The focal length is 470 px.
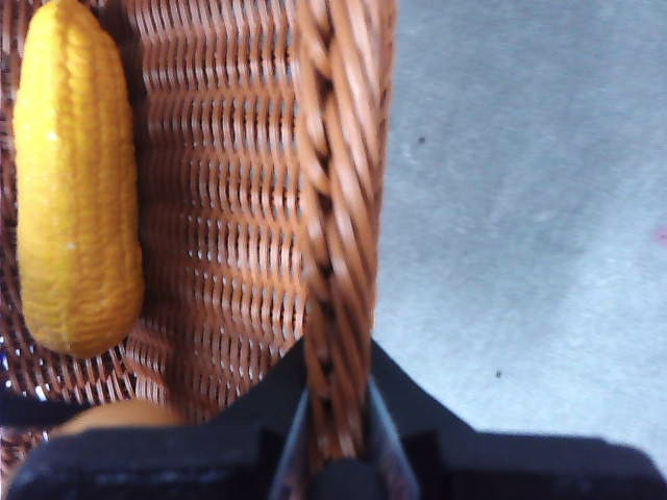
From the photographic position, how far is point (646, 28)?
28.0 cm

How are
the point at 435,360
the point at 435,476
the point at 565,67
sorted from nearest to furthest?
the point at 435,476
the point at 565,67
the point at 435,360

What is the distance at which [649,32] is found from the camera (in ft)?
0.918

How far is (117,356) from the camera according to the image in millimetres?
235

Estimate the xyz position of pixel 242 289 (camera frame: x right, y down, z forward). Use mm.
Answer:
(-38, 16, 181)

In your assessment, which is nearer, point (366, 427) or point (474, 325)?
point (366, 427)

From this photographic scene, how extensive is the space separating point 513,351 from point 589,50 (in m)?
0.197

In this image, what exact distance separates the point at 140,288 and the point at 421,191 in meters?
0.190

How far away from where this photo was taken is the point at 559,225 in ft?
0.998

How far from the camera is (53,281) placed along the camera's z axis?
18.1 cm

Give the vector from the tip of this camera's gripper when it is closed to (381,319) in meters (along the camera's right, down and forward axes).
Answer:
(0.029, 0.025, 0.202)

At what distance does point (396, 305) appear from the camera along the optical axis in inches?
13.08

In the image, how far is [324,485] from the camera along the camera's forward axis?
7.6cm

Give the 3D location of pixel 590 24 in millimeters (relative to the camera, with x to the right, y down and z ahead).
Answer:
(151, -136, 286)

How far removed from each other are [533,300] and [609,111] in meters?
0.126

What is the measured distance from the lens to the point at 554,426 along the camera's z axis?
32.0 cm

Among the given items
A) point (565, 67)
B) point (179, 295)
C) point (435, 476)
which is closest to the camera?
point (435, 476)

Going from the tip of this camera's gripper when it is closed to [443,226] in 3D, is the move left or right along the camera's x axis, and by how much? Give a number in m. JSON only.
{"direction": "right", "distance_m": 0.069}

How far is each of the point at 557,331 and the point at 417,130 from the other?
162 mm

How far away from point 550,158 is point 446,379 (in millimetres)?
164

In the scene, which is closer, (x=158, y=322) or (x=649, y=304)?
(x=158, y=322)

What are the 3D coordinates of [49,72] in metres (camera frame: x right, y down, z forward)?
(-0.107, -0.065, 0.172)

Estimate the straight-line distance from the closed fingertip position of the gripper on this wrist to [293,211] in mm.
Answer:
51

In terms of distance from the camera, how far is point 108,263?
0.190 metres

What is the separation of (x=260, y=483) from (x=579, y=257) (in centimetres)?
29.9

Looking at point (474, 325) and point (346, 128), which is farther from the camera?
point (474, 325)

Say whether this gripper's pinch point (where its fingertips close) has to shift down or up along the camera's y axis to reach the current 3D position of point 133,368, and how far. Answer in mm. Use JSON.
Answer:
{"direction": "down", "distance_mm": 33}
